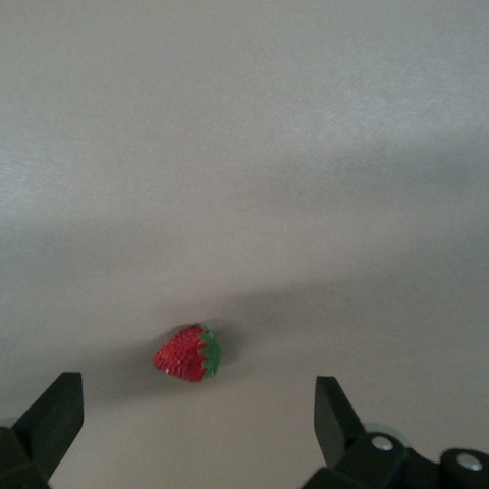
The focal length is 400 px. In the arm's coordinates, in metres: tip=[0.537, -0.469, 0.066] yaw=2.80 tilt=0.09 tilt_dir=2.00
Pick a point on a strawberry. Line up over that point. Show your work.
Strawberry: pixel (187, 354)
Going straight down, the gripper lands at: (199, 352)
Offset right in the picture: about -0.006 m
Offset up in the picture: about 0.000 m
Picture right, in the arm's axes = (cos(yaw), sin(yaw)) = (cos(2.80), sin(2.80)) = (-0.942, 0.335)
Picture up, in the arm's axes = (-sin(yaw), cos(yaw)) = (-0.335, -0.942)
Move = offset right * picture right + offset up * picture up = -0.006 * (-0.942, 0.335) + 0.000 * (-0.335, -0.942) = (0.006, -0.002) m
Goal = tip + move = (0.537, -0.469) + (0.006, -0.002) = (0.543, -0.471) m
Distance to move = sqrt(0.006^2 + (-0.002)^2) = 0.006 m
Lined up before the move (within 0.02 m)? 0.006 < 0.02, so yes
